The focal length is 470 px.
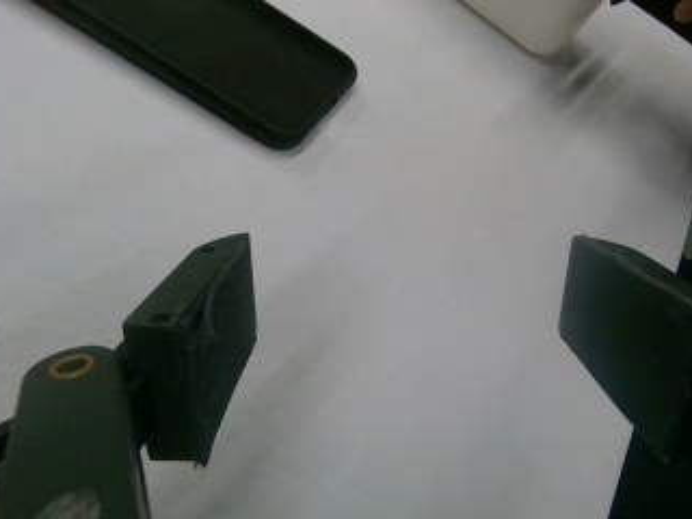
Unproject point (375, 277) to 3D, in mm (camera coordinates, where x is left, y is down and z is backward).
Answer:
(-12, 7, -184)

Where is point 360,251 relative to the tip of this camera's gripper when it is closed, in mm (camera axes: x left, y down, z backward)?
(8, -9, -77)

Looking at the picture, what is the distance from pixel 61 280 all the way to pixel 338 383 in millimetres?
93

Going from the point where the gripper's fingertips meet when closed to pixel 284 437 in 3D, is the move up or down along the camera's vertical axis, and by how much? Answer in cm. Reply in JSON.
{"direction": "down", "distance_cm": 4.8}

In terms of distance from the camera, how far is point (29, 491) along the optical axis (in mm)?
47

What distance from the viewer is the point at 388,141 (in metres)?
0.230

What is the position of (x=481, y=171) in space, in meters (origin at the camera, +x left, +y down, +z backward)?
(-0.070, -0.045, -0.241)

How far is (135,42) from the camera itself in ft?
0.656

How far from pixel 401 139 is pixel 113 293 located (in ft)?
0.492

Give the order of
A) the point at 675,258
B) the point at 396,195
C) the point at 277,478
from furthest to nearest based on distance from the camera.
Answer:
1. the point at 675,258
2. the point at 396,195
3. the point at 277,478

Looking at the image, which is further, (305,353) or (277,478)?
(305,353)

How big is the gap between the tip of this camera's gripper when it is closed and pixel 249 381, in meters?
0.065

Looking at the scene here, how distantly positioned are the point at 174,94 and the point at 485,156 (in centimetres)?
15.7

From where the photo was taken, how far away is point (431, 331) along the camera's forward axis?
0.587 ft

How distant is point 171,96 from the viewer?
0.200 m

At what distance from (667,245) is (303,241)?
21.6 centimetres

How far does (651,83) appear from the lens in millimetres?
373

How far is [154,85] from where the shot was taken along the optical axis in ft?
0.658

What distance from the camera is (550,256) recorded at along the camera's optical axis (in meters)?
0.225

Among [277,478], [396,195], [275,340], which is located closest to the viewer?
[277,478]

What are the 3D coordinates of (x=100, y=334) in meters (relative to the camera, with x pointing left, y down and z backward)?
(0.073, 0.022, -0.141)

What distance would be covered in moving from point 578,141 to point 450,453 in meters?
0.223

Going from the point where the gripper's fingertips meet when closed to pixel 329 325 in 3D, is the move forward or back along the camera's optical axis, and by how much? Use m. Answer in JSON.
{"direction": "forward", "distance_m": 0.055}

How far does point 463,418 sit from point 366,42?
0.699ft

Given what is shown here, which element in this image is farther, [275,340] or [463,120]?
[463,120]

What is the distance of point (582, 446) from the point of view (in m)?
0.173

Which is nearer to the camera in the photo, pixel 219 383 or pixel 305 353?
pixel 219 383
